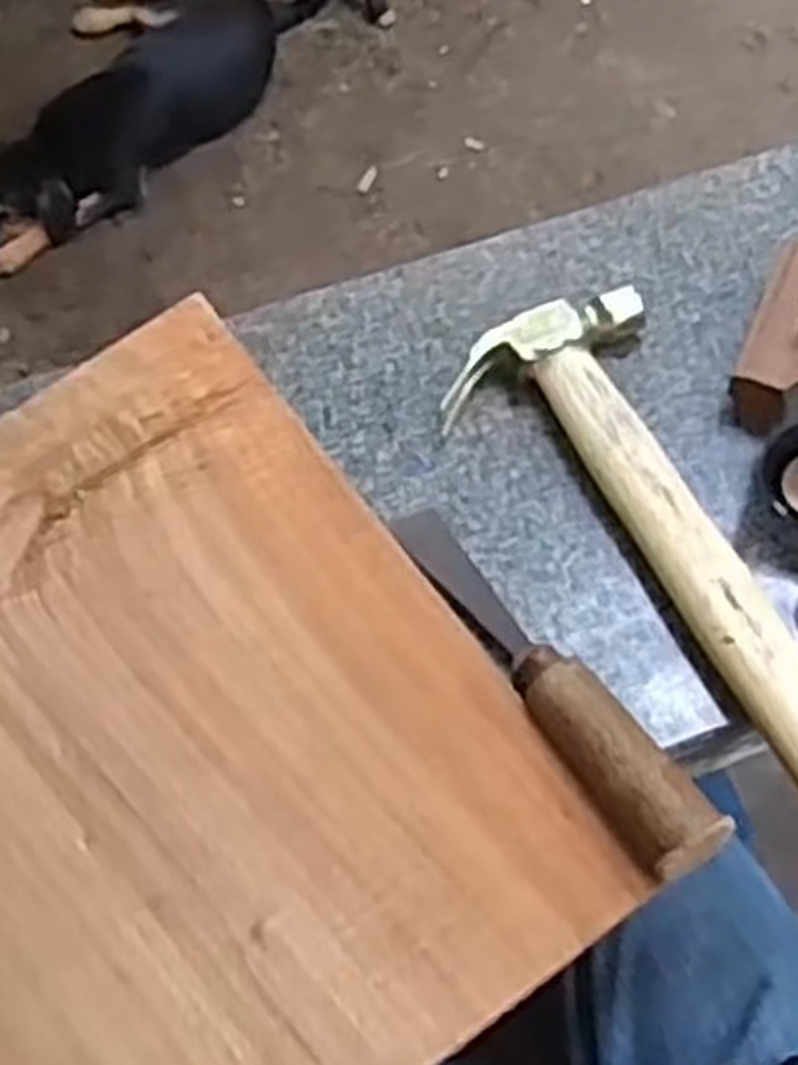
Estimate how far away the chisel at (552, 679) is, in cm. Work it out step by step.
Endpoints: (414, 513), (698, 863)
Real size ≈ 19.9 cm
Size in the image = √((698 − 414)² + (863 − 513)²) = 451 px
Focal length ≈ 1300 px
Distance = focal length × real size ÷ size in the image = 1300 × 19.9 ÷ 451 = 57.4 cm
